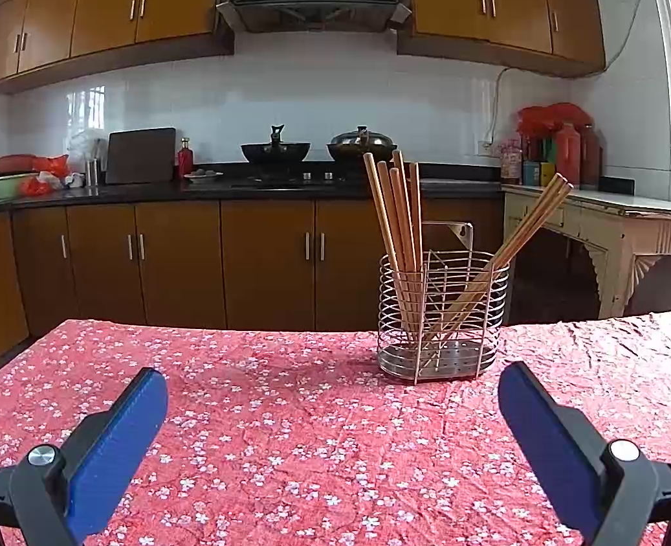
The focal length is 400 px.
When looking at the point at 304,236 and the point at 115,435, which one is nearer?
the point at 115,435

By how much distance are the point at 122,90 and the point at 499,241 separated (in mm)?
2147

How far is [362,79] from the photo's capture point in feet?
6.363

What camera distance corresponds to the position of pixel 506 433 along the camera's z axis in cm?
33.1

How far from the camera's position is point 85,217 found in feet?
4.915

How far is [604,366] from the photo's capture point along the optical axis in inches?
17.03

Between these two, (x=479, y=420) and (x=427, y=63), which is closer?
(x=479, y=420)

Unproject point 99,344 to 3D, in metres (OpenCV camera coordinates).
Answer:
(-0.322, 0.102, 0.471)

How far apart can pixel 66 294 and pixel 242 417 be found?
1710 millimetres

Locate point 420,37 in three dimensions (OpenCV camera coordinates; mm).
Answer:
(402, -1091, 1603)

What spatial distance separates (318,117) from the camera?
78.06 inches

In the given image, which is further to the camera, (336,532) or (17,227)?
(17,227)

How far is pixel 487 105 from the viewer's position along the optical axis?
1988 millimetres

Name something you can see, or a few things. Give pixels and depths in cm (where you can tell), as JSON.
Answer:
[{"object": "red flowered tablecloth", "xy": [310, 455], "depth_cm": 31.3}, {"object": "wire utensil holder", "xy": [442, 326]}, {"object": "table run brown kitchen cabinets", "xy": [180, 261], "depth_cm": 156.7}, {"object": "pale side table", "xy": [653, 235], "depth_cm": 77.9}]

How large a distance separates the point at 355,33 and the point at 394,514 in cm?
218.0

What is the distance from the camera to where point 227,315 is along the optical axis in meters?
1.643

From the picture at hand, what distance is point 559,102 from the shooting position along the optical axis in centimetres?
197.8

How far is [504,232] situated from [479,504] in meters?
1.469
